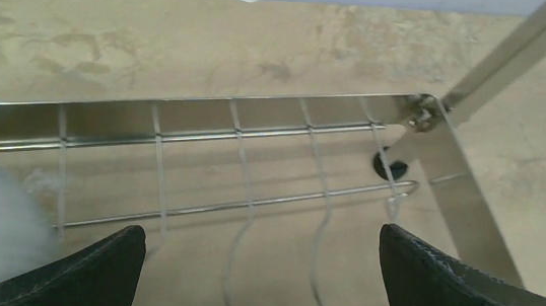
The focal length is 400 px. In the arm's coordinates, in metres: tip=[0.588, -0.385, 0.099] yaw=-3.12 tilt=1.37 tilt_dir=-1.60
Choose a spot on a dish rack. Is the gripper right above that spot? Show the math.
Dish rack: at (261, 202)
Where the gripper would land: (229, 280)
Error right in the picture: about 0.016 m
Error up in the picture: about 0.047 m
Picture right, in the arm's axes = (cos(yaw), sin(yaw)) = (cos(-3.12), sin(-3.12)) = (-1.000, -0.022)
Picture up, in the arm's axes = (-sin(yaw), cos(yaw)) = (0.022, -1.000)
Move = error right * picture right + error up * picture up = 0.016 * (-1.000, -0.022) + 0.047 * (0.022, -1.000) = (-0.015, -0.047) m
Goal = tip + move = (0.588, -0.385) + (-0.015, -0.047) = (0.573, -0.432) m
Length of the move = sqrt((-0.015)^2 + (-0.047)^2) = 0.049 m
Lined up (within 0.02 m)? 0.049 >= 0.02, so no
